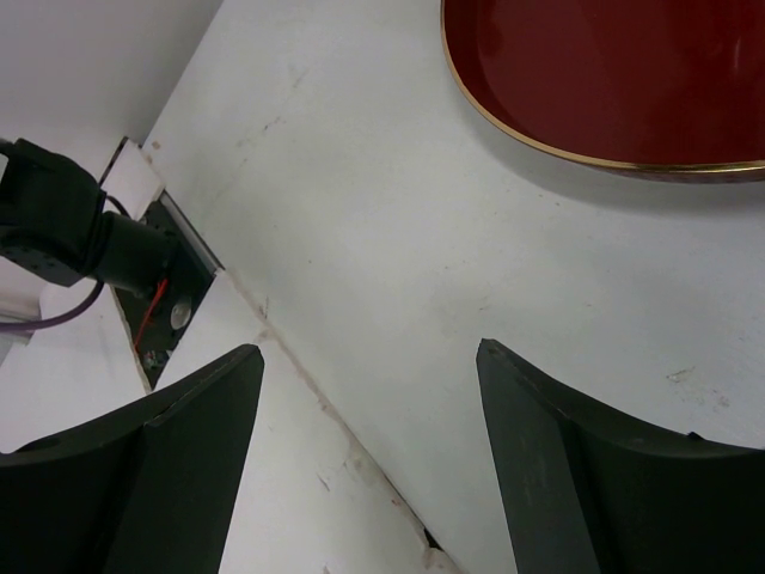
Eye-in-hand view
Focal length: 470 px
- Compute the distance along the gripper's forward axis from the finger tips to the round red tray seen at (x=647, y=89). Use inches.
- about 4.5 in
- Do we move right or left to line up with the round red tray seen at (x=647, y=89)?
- right
